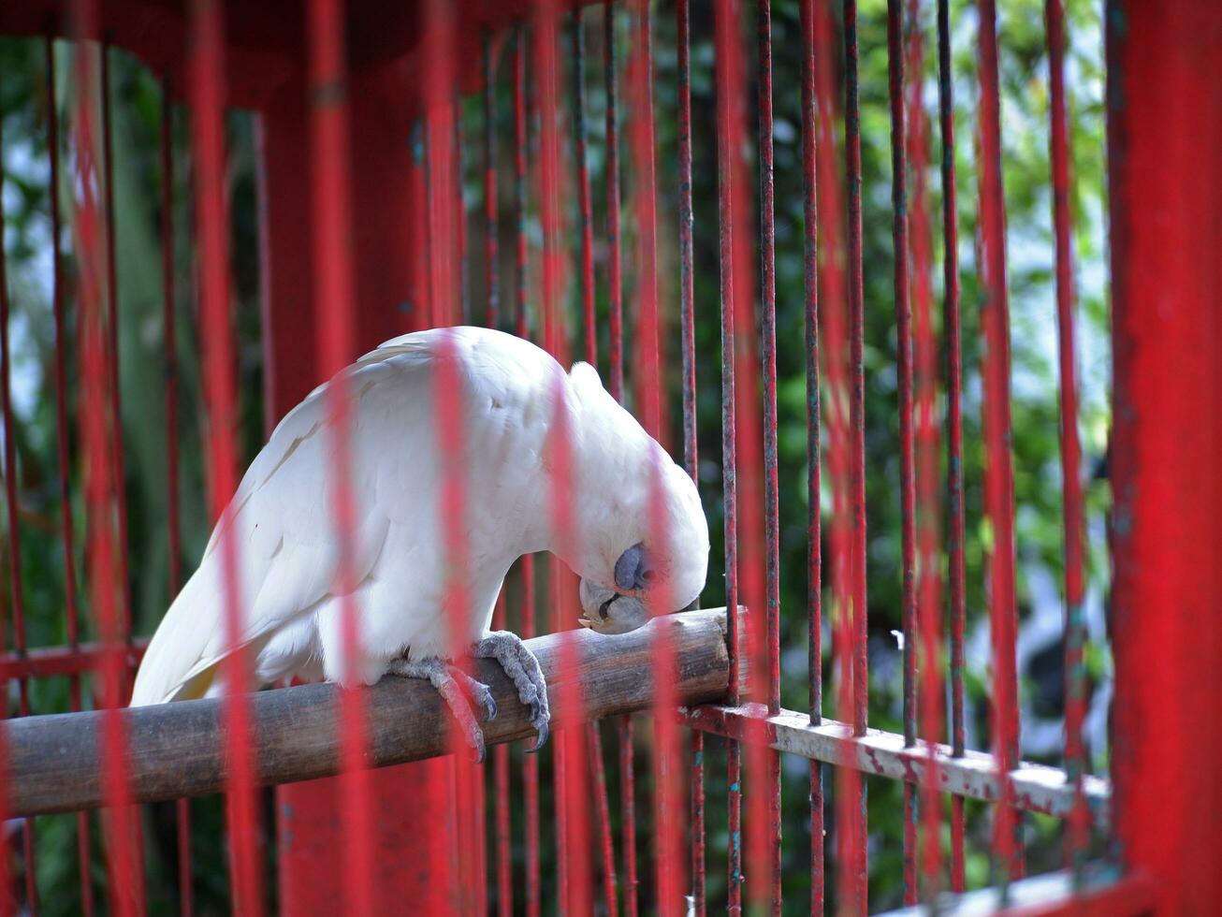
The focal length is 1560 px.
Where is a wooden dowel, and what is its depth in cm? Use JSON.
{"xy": [314, 732], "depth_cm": 62.1}
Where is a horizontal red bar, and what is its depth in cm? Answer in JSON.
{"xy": [905, 760], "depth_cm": 61.9}
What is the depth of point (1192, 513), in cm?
49.4
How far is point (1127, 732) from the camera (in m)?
0.502
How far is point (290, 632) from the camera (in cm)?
73.2
